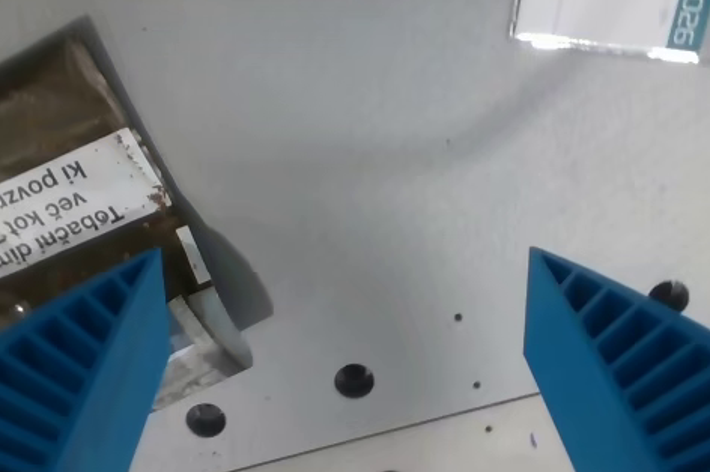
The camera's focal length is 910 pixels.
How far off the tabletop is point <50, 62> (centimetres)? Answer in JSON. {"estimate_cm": 0.0}
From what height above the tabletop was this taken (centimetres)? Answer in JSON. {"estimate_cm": 35.0}
